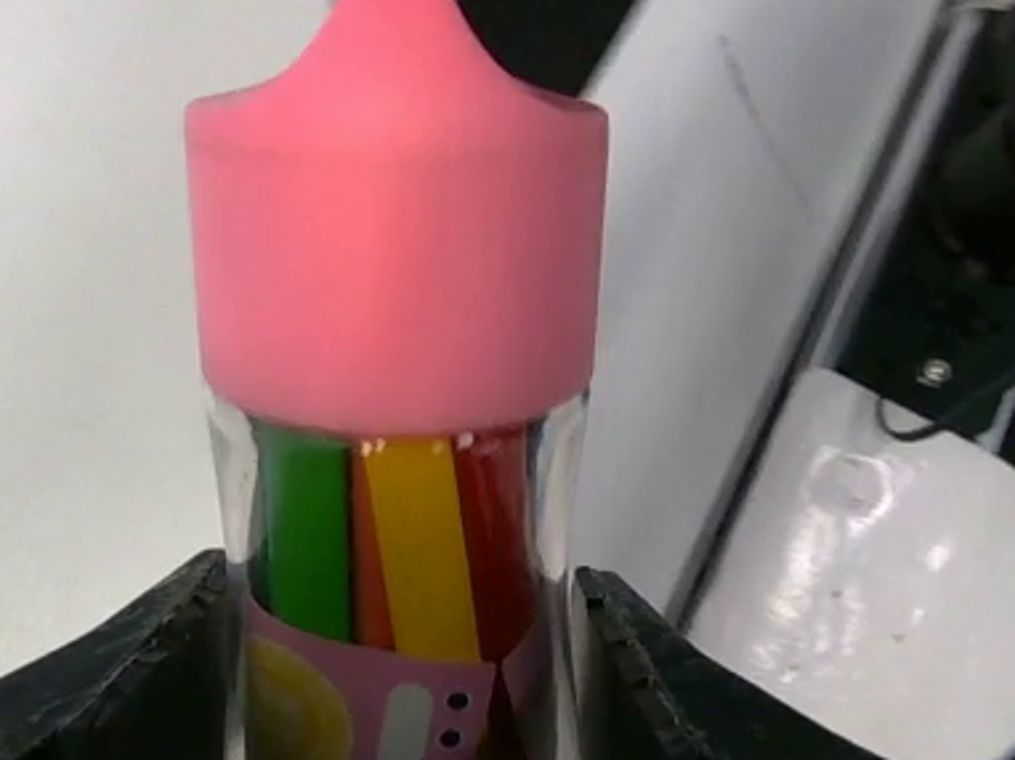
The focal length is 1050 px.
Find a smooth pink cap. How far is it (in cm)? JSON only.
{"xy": [399, 200], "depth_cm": 9.3}
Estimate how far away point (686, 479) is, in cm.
43.2
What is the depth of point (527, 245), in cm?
10.0
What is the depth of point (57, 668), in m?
0.101
